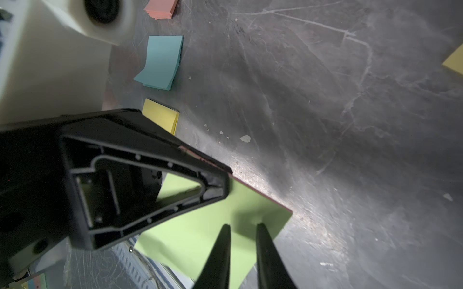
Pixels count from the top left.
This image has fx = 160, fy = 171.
Q: move needed by the fingertips to reach the green page at pixel (177, 243), gripper frame
(Unit: cm)
A: 4.0 centimetres to the left; 1.4 centimetres down; 0.3 centimetres forward
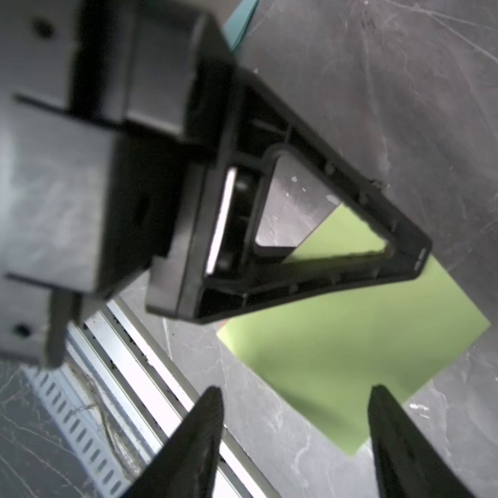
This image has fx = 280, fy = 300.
Q: move needed by the fingertips to reach the green page at pixel (325, 346), gripper frame
(Unit: cm)
A: 1.5 centimetres to the right; 0.9 centimetres up; 1.5 centimetres forward
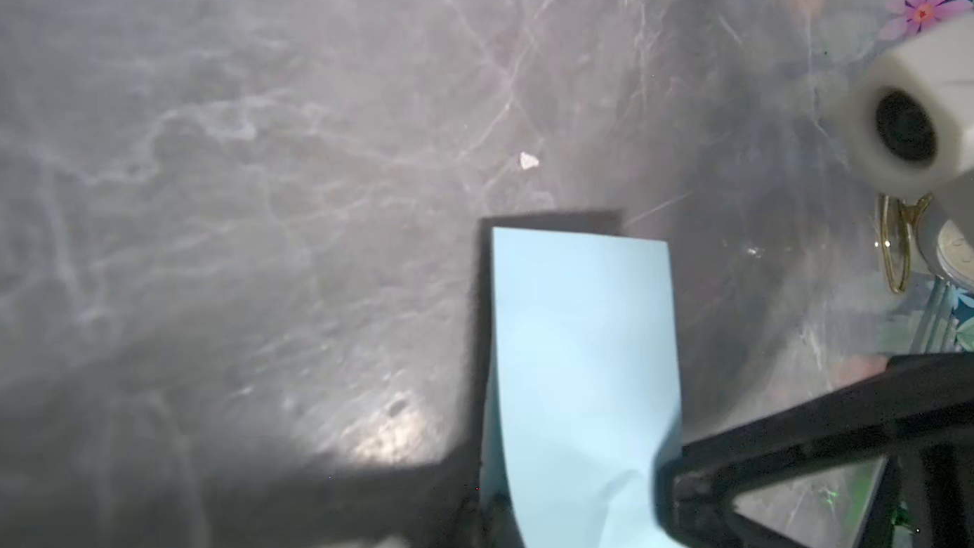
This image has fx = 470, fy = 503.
Q: move needed by the fingertips to reach the blue page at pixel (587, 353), gripper frame
(Unit: cm)
A: 2.1 centimetres to the right; 2.0 centimetres up; 2.4 centimetres forward
